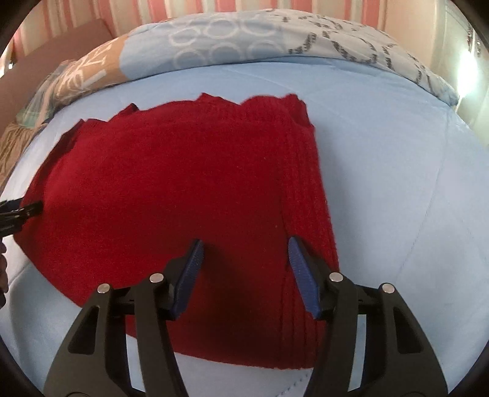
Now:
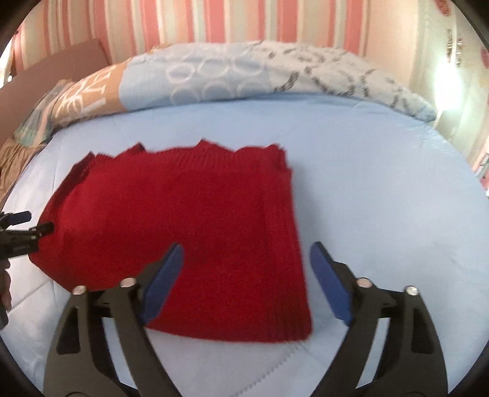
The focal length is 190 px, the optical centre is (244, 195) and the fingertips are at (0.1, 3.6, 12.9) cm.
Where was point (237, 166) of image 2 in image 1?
[245, 119]
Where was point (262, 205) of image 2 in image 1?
[280, 165]
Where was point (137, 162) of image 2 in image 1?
[128, 122]
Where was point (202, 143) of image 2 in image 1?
[203, 96]
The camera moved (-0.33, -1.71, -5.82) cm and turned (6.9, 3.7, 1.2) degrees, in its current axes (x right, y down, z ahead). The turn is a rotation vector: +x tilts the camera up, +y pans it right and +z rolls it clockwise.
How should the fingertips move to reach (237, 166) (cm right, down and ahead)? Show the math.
Match in image 1: (245, 119)
Lens distortion: too large to triangulate
Estimated depth ≈ 24.3 cm
Right of the camera ≈ -1.0 cm
Down from the camera ≈ -3.6 cm
From the fingertips = (right, down, depth) - fingertips = (-1.0, -3.6, 24.3) - (0.1, 3.6, 12.9) = (-1.1, -7.2, 11.4) cm
Between the fingers? no
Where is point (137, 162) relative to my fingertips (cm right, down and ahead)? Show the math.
Match in image 1: (128, 122)
Lens distortion: too large to triangulate
Estimated depth ≈ 27.1 cm
Right of the camera ≈ -17.6 cm
Down from the camera ≈ -5.4 cm
From the fingertips = (right, down, depth) - fingertips = (-17.6, -5.4, 27.1) - (0.1, 3.6, 12.9) = (-17.7, -9.0, 14.2) cm
Between the fingers? no
